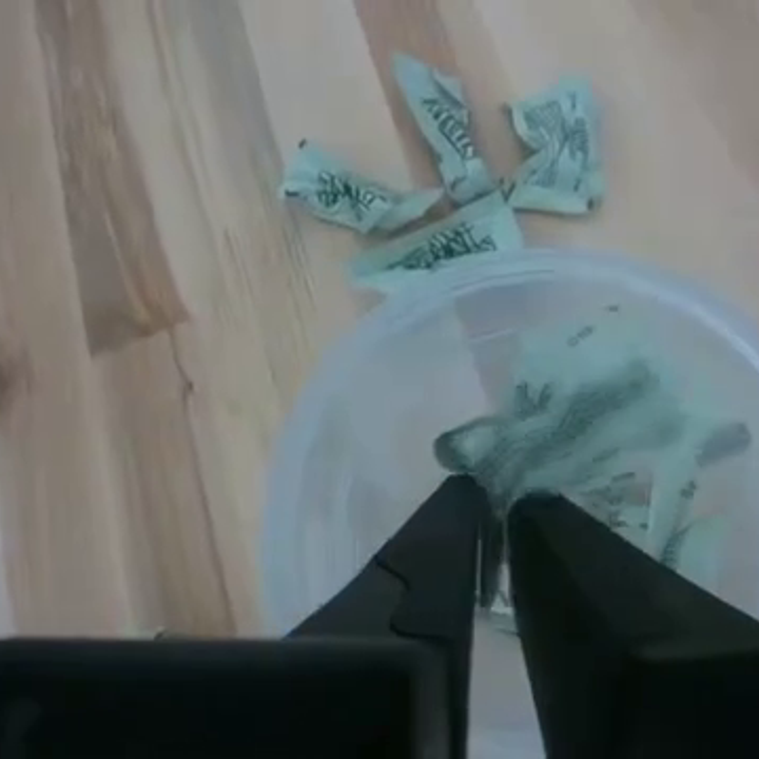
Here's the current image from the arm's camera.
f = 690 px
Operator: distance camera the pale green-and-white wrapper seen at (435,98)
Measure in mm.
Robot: Roughly 233 mm.
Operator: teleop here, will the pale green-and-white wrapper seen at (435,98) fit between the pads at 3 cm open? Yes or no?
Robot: Yes.
